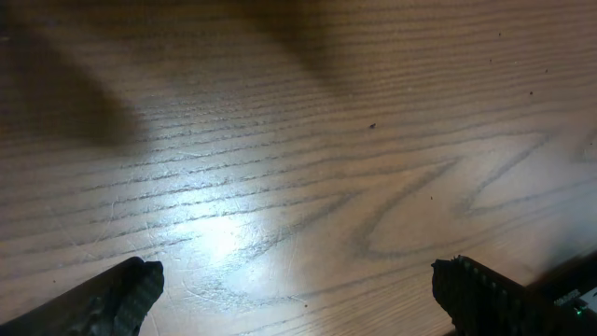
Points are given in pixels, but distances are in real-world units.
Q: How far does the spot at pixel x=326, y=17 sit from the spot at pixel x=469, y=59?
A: 101 millimetres
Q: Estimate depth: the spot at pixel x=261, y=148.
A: 149 millimetres
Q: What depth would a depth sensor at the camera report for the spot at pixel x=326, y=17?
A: 137 millimetres
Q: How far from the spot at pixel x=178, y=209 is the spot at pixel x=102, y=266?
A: 43 millimetres
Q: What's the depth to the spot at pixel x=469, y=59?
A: 181 millimetres
